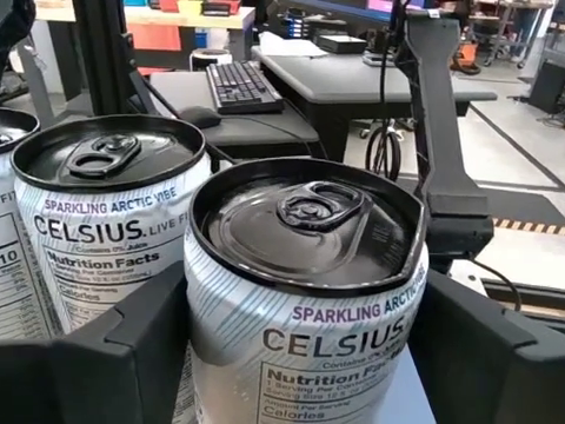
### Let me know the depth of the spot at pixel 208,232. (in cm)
approx. 8.4 cm

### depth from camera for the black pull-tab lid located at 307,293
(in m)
approx. 0.071 m

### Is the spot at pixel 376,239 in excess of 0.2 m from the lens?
no

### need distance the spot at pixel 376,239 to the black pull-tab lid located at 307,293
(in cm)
approx. 2.5 cm

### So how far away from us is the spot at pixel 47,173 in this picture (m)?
approx. 0.101 m

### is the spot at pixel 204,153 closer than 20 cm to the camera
yes

